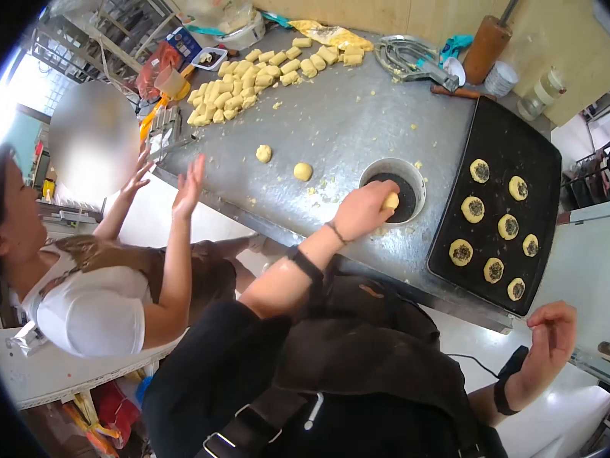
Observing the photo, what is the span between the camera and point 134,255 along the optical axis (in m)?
0.423

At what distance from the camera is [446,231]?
0.519 meters

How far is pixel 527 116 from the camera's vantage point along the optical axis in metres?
0.466

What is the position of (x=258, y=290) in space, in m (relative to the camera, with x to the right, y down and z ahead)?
(-0.075, 0.098, 0.362)

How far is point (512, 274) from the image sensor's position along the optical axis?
1.491 ft

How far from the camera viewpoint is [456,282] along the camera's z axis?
0.501m

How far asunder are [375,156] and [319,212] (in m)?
0.216

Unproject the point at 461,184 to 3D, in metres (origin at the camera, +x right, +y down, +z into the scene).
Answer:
(0.414, -0.121, 0.518)

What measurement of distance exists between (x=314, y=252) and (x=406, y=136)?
1.475 ft

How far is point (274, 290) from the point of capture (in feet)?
1.174

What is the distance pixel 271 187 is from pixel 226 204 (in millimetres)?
143

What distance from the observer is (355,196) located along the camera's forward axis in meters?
0.389

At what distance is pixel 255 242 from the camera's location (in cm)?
136.7

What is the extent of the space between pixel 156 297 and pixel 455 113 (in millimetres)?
987

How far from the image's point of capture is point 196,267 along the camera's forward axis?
750mm

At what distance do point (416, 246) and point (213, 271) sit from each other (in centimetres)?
67.3

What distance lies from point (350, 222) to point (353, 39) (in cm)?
70.2

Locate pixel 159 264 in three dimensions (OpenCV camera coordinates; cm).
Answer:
(-41.7, 9.8, 57.4)
